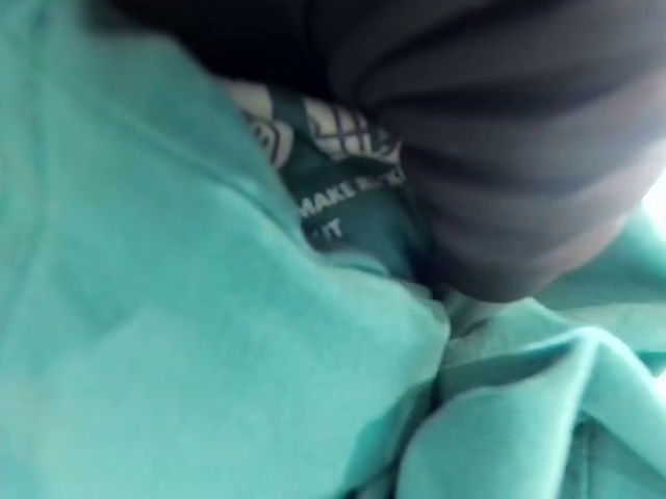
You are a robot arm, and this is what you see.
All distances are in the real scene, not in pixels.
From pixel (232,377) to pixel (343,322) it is 1 in.
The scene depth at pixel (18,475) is 2 in.
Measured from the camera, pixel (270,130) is 3 in away.
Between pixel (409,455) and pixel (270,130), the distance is 3 in.
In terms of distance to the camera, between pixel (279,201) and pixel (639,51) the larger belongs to pixel (279,201).
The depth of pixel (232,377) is 2 in.
